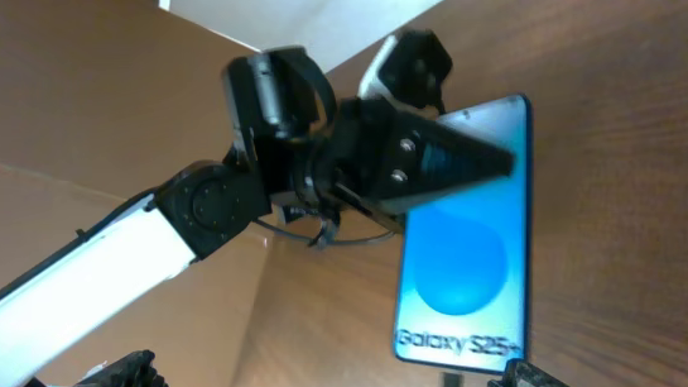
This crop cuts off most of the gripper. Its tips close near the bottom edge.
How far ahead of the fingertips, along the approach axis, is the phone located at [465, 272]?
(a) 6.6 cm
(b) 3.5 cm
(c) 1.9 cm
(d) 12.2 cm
d
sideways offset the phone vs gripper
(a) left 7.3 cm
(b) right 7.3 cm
b
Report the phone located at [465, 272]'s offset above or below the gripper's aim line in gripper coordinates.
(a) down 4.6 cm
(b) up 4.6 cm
a
